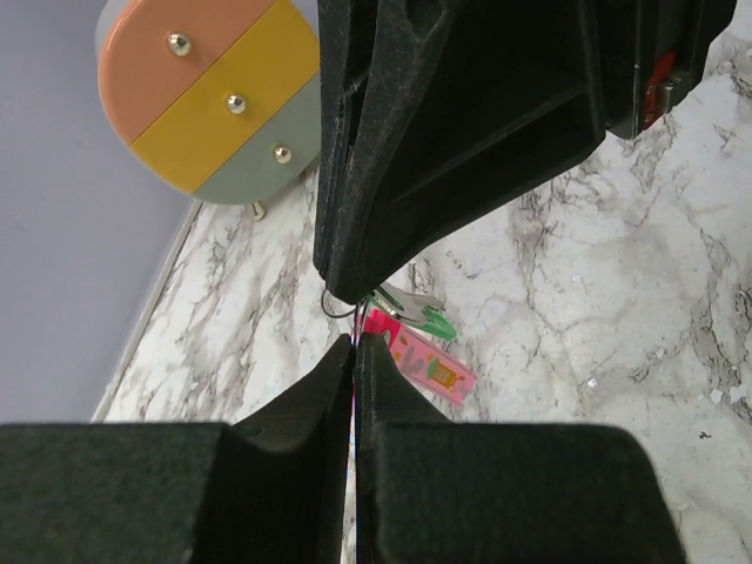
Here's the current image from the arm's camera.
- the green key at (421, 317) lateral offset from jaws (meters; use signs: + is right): +0.02
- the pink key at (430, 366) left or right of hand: right
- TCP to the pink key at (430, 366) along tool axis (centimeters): 1
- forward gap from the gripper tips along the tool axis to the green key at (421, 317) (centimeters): 2
